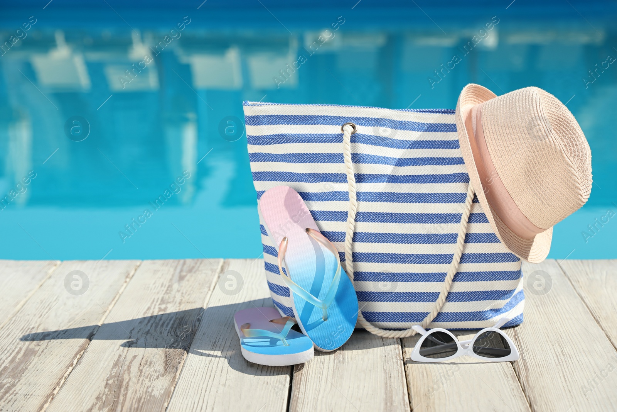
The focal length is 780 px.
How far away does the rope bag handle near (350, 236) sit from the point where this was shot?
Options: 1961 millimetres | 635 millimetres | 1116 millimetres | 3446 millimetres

1116 millimetres

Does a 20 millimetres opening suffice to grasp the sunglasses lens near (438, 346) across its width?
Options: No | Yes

No

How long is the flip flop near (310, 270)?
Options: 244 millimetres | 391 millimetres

244 millimetres

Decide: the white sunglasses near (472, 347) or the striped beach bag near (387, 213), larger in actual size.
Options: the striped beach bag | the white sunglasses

the striped beach bag

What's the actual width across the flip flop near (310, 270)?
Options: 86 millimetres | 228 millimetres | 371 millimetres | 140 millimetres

86 millimetres

